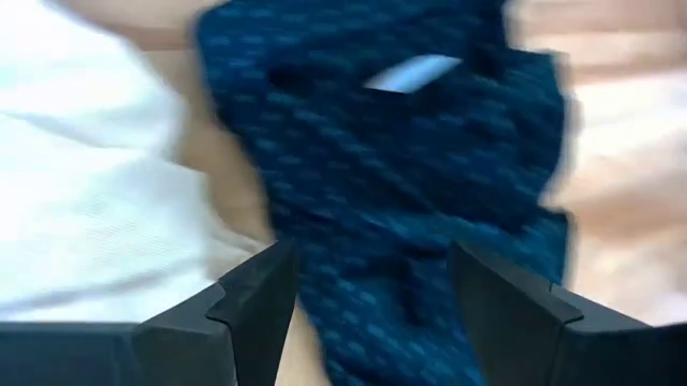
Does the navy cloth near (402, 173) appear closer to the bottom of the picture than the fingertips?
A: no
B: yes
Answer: A
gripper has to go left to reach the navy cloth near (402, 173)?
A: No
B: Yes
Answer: A
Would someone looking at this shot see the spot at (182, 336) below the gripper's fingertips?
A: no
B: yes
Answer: B
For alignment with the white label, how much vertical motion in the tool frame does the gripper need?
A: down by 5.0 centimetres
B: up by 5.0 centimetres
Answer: B
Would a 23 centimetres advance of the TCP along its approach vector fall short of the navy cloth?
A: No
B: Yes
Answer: A
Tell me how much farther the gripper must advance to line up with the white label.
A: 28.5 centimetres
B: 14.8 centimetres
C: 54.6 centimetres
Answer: B
